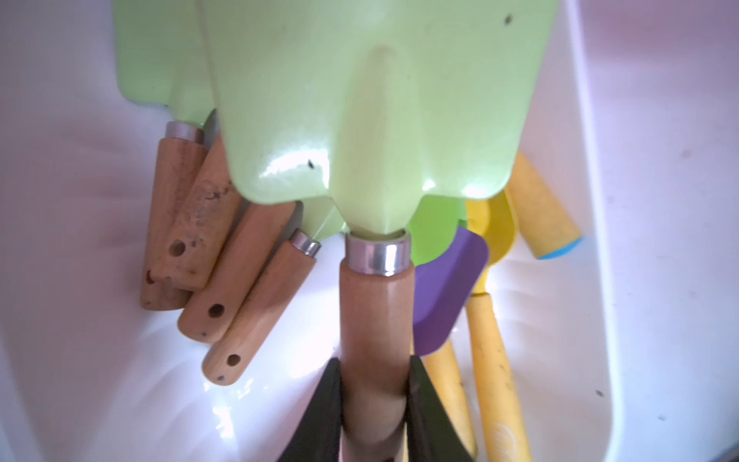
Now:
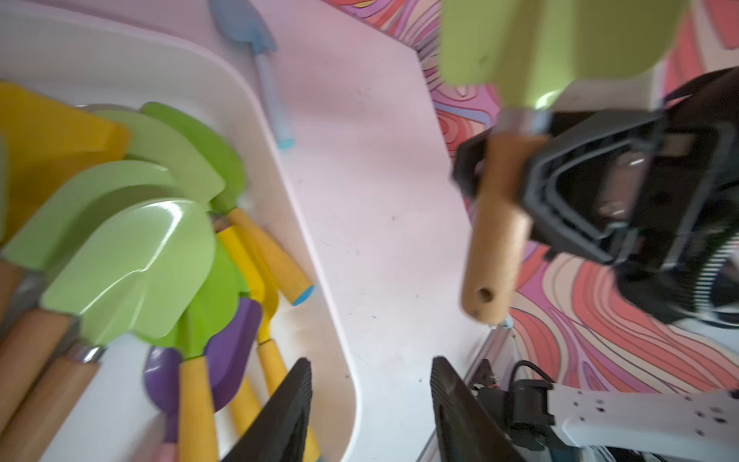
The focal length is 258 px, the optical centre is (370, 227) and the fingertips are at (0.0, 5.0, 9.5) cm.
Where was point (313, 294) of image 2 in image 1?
[576, 251]
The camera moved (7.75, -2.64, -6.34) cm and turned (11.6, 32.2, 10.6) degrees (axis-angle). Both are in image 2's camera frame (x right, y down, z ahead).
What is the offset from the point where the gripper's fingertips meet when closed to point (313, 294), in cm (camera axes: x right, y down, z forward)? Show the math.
Same point in image 1: (576, 251)
Lens distortion: small
With the camera's turn undone = (576, 251) rotated by (-11.6, -32.2, -10.6) degrees = (406, 276)
Shift in x = 406 − 313 = 93 px
Pixels from centre = 406 − 370 = 36 px
Depth = (focal length × move right − pixels from centre × move ahead) / shift = (258 × 7.75 − 36 × (-6.34)) / 93 = (1999.5 − (-228.24)) / 93 = 2227.74 / 93 = 24.0 cm
Right of the camera ≈ -5.3 cm
Down from the camera ≈ 5.8 cm
From the fingertips = (right, down, depth) − fingertips = (-5.3, 5.8, 24.0) − (0.0, 5.0, 9.5) = (-5.3, 0.8, 14.5) cm
Would the fingertips close on that exact spot? no
